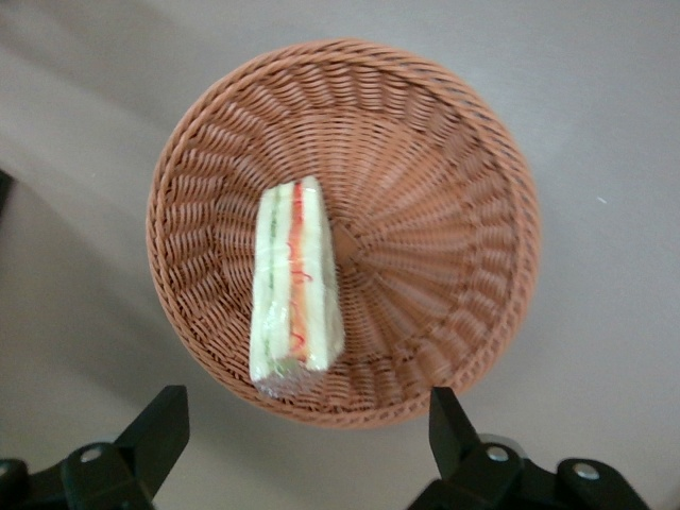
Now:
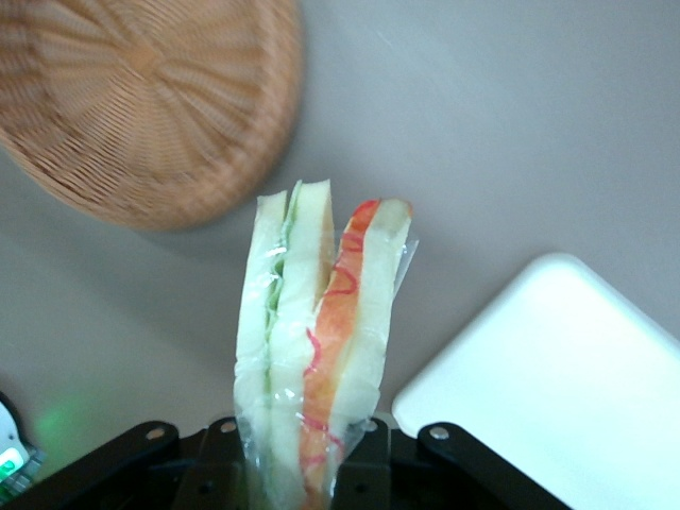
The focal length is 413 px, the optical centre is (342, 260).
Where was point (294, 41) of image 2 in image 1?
[531, 227]
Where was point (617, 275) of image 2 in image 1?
out of view
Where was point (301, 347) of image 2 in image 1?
moved
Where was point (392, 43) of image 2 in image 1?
[606, 197]
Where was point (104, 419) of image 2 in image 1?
out of view
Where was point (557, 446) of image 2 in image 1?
out of view
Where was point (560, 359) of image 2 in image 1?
out of view
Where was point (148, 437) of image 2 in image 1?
on the gripper
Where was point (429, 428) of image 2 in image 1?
on the gripper
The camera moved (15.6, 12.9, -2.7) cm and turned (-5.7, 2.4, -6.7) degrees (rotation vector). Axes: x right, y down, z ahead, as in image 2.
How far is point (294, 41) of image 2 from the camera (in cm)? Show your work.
Same point in image 1: (531, 227)
Lens distortion: small
Corrected for the turn = (531, 227) rotated by (5.7, -2.4, 6.7) degrees = (517, 208)
Disparity in x = 517 - 294 = 223 px
Pixels from centre = 517 - 342 = 175 px
Depth = (focal length × move right - pixels from centre × move ahead) / disparity = (413 × 15.6 - 175 × (-2.7)) / 223 = (6442.8 - (-472.5)) / 223 = 6915.3 / 223 = 31.0 cm
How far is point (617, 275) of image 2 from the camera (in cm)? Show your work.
Same point in image 1: out of view, so can't triangulate
Depth by eye ≈ 39.4 cm
